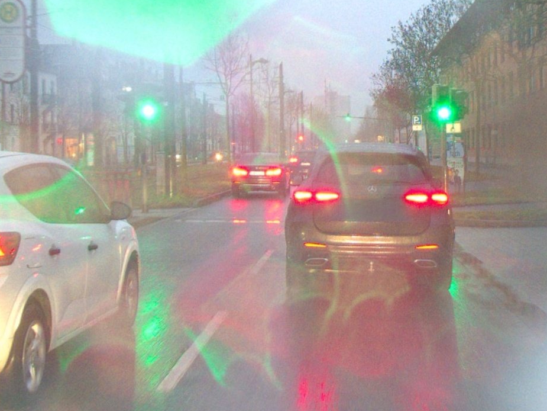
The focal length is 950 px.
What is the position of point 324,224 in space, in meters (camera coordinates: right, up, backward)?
(0.51, -0.18, -9.67)

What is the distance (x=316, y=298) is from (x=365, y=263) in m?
0.59

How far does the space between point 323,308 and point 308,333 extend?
0.90 feet

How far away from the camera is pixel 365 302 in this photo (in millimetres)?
9638

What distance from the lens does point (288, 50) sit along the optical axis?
9553mm

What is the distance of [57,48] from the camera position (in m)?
16.5

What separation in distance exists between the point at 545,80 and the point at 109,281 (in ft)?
44.6

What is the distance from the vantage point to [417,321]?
31.3 ft

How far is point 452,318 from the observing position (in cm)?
951

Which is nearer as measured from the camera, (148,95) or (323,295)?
(323,295)

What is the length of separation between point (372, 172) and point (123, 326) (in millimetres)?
3028

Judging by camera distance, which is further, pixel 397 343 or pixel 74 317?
pixel 397 343

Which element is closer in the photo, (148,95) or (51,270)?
(51,270)

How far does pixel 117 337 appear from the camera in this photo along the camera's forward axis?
7.76 metres

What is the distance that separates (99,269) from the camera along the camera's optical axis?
7.17 metres

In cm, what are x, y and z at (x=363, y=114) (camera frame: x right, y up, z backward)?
(90, 88, -957)

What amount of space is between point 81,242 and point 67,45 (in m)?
10.1

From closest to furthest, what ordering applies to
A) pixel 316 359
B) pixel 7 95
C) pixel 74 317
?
pixel 74 317, pixel 316 359, pixel 7 95

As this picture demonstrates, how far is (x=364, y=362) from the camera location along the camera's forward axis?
31.4 ft

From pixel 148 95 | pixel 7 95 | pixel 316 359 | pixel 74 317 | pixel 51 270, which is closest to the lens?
pixel 51 270

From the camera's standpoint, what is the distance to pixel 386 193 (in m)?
9.66

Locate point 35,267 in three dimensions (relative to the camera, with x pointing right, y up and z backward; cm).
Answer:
(-137, -34, -573)

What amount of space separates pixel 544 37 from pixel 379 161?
10659mm
